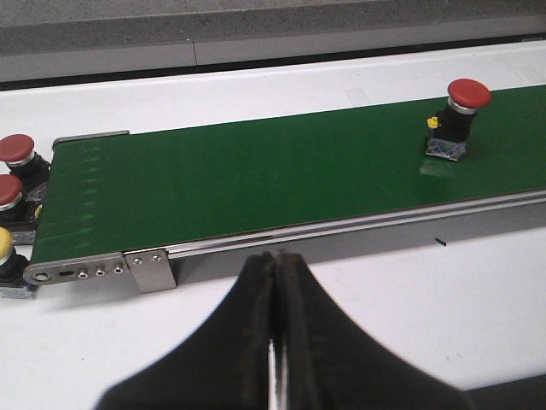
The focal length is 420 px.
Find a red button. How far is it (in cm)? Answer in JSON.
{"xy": [18, 145], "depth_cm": 43.0}
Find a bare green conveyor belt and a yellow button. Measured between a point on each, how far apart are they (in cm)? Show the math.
Bare green conveyor belt: pixel (125, 192), depth ~ 39.6 cm
Yellow button: pixel (6, 238), depth ~ 35.8 cm
Difference across the image ~ 9.5 cm
Depth difference = 39.6 - 35.8 = 3.8 cm
Total distance = sqrt(difference across the image**2 + depth difference**2) = sqrt(9.5**2 + 3.8**2) = 10.2 cm
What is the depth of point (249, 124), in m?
0.46
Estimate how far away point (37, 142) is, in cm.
53.8
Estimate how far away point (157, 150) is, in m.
0.43
